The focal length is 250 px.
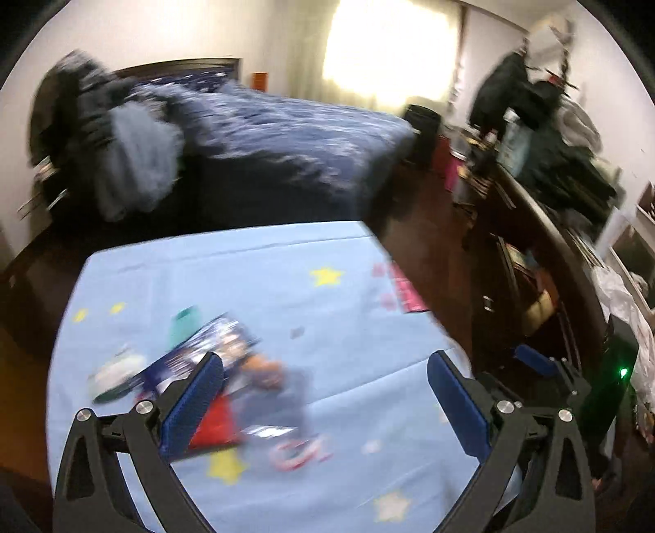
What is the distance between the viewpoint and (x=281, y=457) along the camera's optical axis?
197mm

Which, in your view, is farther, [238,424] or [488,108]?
[488,108]

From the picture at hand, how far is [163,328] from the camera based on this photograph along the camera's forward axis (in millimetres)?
273

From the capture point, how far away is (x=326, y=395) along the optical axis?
0.826ft

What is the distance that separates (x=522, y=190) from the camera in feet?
2.56

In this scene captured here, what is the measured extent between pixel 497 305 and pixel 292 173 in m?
0.86

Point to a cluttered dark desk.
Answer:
[544,229]

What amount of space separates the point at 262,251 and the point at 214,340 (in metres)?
0.20

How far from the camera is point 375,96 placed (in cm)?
244.3

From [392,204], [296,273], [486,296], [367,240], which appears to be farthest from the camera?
[392,204]

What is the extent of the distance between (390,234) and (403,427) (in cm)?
132.3

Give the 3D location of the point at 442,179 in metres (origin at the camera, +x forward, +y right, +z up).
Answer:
(2.505, 1.379, 1.179)

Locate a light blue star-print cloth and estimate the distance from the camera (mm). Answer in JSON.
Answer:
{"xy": [254, 279], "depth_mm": 358}

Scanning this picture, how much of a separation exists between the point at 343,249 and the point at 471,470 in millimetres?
392

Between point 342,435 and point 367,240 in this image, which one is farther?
point 367,240

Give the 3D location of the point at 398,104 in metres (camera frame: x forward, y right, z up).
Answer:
(2.396, 0.914, 2.145)

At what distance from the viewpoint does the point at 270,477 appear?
18.0 centimetres

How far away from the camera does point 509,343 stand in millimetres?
618

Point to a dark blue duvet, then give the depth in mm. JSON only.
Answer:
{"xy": [286, 135], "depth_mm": 730}

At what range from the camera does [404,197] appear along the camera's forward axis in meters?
1.89
